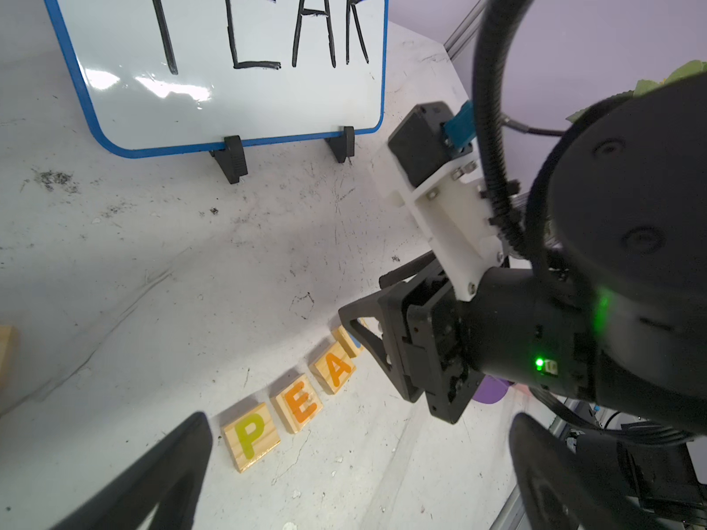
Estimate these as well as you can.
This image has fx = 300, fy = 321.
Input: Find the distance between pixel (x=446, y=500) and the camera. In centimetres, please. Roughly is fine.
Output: 29 centimeters
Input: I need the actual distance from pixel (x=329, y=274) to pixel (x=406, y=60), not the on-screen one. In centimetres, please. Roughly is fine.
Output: 48 centimeters
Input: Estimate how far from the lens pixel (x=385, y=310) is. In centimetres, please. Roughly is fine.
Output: 17 centimeters
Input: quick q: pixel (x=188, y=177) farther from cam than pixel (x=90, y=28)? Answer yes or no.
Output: yes
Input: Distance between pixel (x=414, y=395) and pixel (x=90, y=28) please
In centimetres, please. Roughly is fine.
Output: 29 centimeters
